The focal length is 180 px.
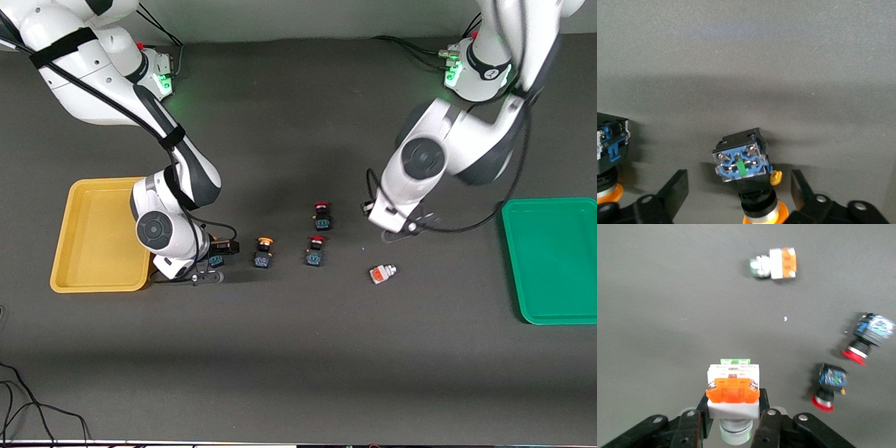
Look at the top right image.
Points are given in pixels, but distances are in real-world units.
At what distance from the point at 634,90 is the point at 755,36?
107 millimetres

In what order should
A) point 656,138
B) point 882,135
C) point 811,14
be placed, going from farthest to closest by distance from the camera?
point 656,138 → point 882,135 → point 811,14

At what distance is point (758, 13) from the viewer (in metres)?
0.123

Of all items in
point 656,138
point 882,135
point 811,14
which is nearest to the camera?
point 811,14

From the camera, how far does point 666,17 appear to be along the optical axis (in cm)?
12.9

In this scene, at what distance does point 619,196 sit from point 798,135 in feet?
0.569

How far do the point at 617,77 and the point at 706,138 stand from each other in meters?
0.088

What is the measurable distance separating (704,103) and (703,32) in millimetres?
54

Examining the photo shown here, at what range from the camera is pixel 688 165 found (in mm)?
166

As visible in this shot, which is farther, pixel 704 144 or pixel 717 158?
pixel 704 144

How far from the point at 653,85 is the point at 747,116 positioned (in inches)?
3.15

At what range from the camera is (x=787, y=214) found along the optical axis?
14.9 centimetres

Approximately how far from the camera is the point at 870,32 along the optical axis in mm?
120

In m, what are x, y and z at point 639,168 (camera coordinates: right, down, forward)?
(-0.106, 0.054, 0.173)

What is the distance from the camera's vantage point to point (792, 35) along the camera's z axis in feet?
0.410

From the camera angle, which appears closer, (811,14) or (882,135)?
(811,14)

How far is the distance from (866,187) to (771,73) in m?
0.130

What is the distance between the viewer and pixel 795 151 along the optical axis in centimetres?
15.2

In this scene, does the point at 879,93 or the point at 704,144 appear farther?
the point at 704,144

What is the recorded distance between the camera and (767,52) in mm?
130

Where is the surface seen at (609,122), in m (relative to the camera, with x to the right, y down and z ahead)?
(-0.115, 0.008, 0.149)

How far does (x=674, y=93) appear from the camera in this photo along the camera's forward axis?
0.146 meters

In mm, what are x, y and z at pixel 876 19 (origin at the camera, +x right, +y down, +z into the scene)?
(84, -61, 117)
